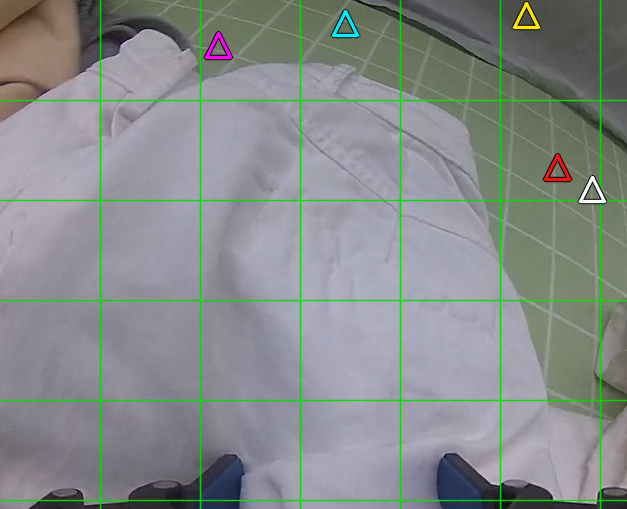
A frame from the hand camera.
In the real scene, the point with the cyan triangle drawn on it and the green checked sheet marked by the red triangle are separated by 21 cm, point to point.
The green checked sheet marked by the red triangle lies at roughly 33 cm from the camera.
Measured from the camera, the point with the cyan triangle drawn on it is 35 cm away.
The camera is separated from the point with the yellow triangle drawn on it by 32 cm.
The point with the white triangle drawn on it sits 33 cm from the camera.
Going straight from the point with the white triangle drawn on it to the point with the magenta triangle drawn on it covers 31 cm.
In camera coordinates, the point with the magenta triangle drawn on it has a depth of 30 cm.
